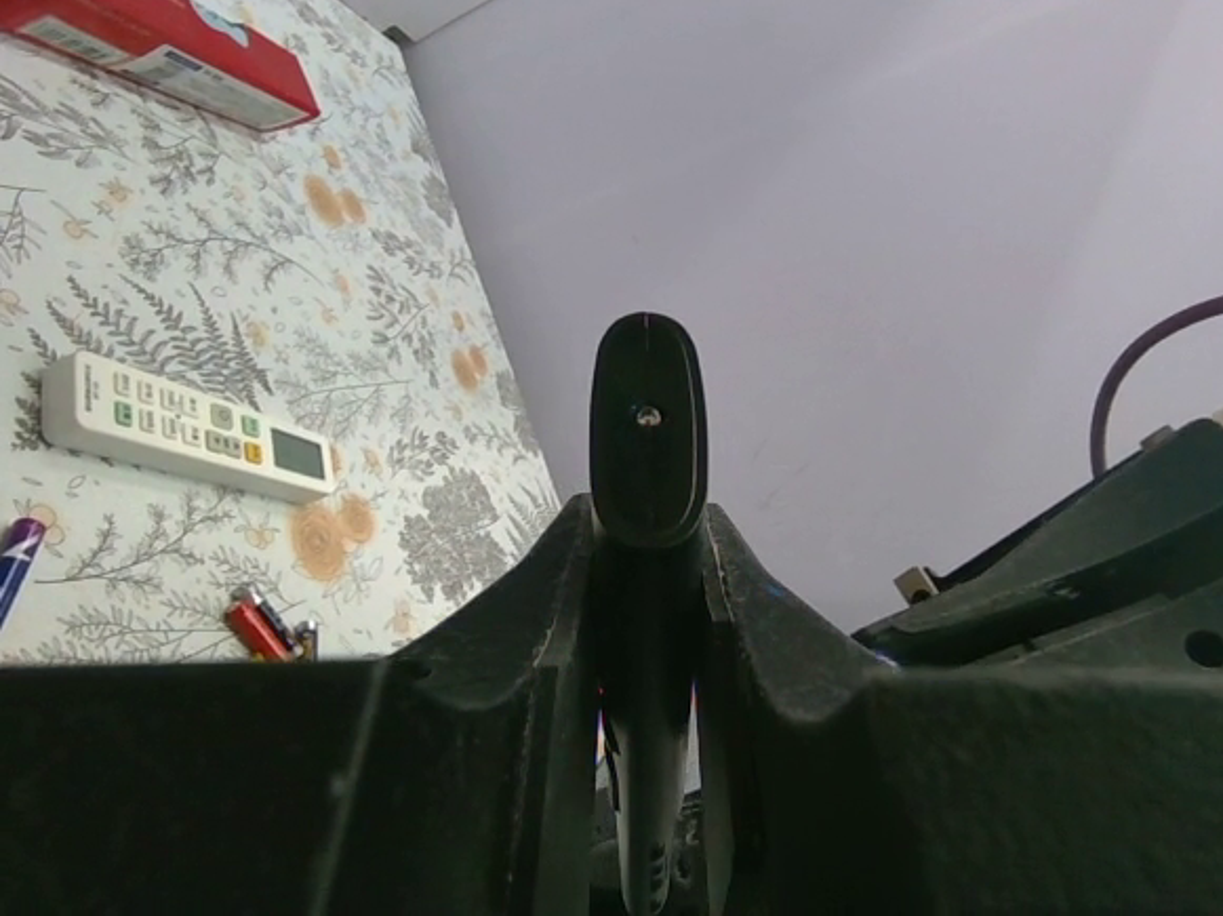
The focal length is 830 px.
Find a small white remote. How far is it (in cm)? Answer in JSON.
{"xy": [106, 409], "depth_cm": 32.3}
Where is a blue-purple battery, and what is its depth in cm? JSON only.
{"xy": [30, 527], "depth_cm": 28.7}
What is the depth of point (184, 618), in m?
0.346
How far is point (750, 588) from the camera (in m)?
0.100
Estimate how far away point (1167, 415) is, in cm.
73.3
